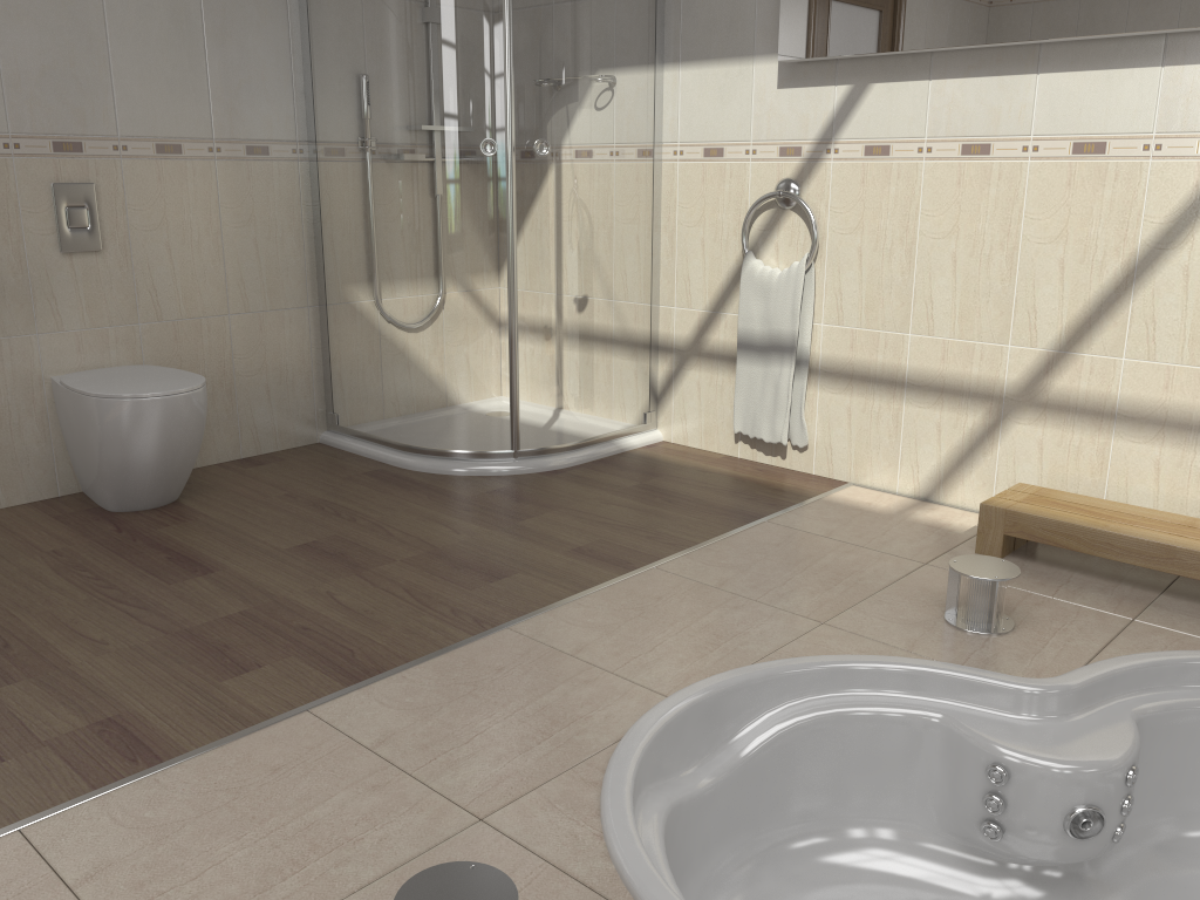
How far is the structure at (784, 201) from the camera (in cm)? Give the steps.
Edges: (785, 178), (808, 270)
Actual size ~ 30.3 cm
Size in pixels = sqrt((808 - 785)**2 + (270 - 178)**2) = 95 px
Focal length ~ 1040 px
Depth = focal length * actual size / size in pixels = 1040 * 30.3 / 95 = 331.7 cm
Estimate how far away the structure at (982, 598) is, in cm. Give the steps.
Edges: (982, 554), (982, 634)
Actual size ~ 17.7 cm
Size in pixels = 634 - 554 = 80 px
Depth = focal length * actual size / size in pixels = 1040 * 17.7 / 80 = 230.1 cm
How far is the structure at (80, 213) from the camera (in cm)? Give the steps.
Edges: (73, 183), (80, 252)
Actual size ~ 20.7 cm
Size in pixels = sqrt((80 - 73)**2 + (252 - 183)**2) = 69 px
Depth = focal length * actual size / size in pixels = 1040 * 20.7 / 69 = 312.0 cm
